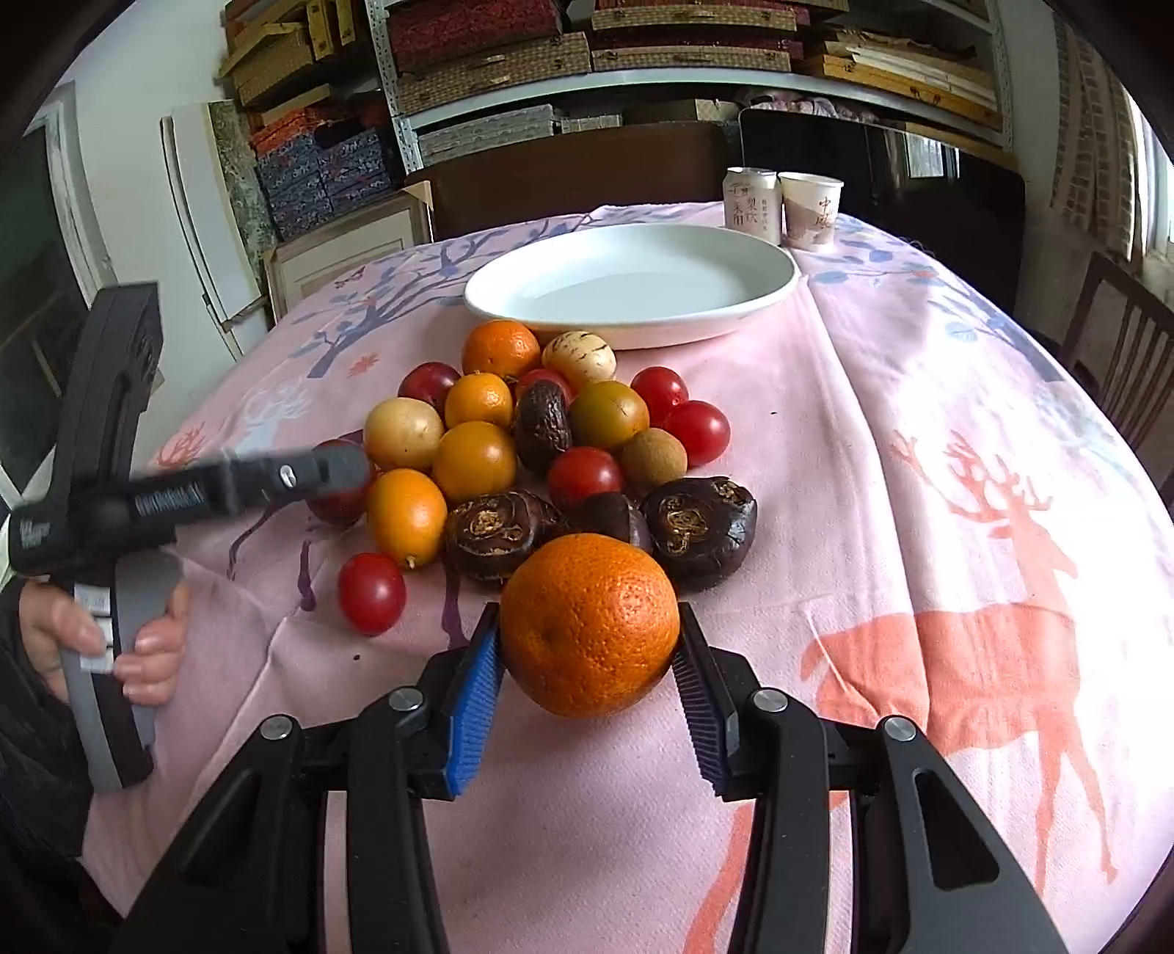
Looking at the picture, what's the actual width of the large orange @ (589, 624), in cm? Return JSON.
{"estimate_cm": 4.5}
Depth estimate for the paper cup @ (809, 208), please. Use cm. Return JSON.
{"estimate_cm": 35.8}
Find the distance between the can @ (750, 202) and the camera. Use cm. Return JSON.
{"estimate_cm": 37.3}
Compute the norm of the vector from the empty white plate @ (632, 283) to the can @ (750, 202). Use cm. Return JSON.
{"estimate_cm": 18.2}
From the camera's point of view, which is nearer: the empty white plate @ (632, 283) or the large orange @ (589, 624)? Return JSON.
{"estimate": "large orange"}
